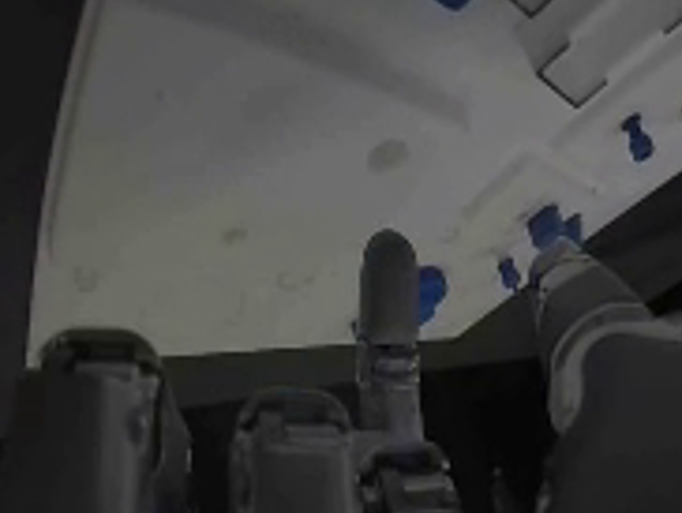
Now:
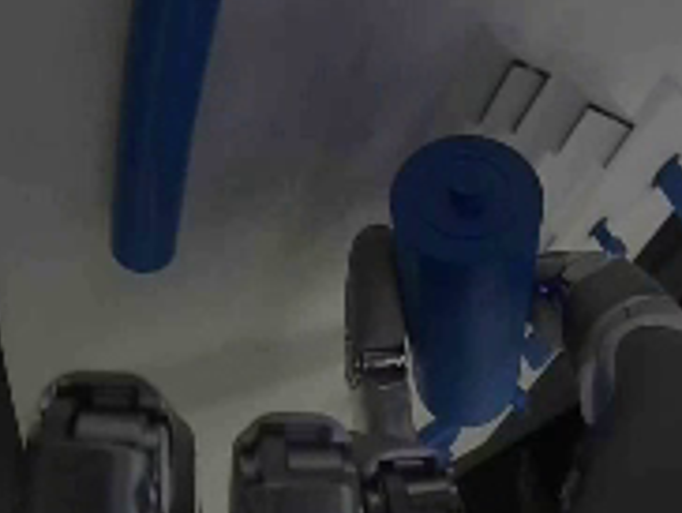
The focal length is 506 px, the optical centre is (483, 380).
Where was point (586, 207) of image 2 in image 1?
[626, 93]
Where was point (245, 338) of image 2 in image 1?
[317, 11]
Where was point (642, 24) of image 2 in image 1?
out of view
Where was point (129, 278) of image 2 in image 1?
out of view
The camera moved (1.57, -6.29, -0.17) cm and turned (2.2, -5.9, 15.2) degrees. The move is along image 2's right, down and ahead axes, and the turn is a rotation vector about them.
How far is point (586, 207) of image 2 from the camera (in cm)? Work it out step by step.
Same point in image 1: (626, 93)
Lens distortion: too large to triangulate
Depth ≈ 23.8 cm
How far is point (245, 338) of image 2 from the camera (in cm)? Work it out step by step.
Same point in image 1: (317, 11)
Lens distortion: too large to triangulate
Depth ≈ 15.0 cm
